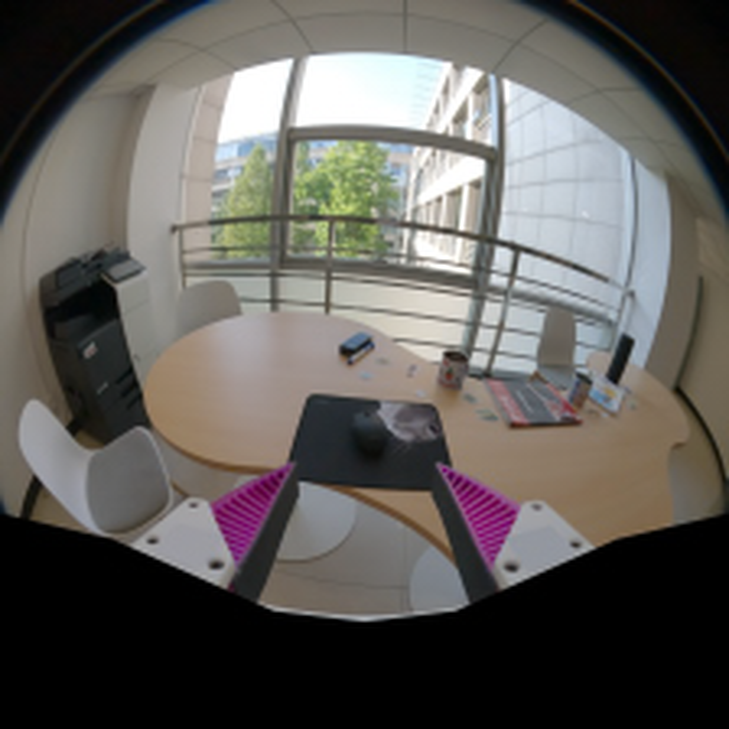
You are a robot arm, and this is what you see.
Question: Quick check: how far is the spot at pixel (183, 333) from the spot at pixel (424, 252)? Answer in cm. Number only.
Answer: 159.4

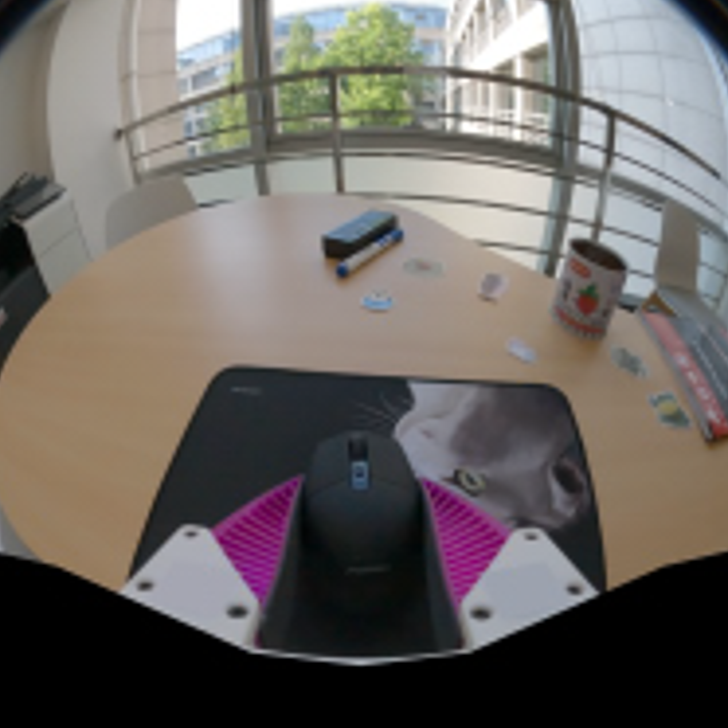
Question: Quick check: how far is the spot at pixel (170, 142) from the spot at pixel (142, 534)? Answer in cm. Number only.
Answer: 208.9

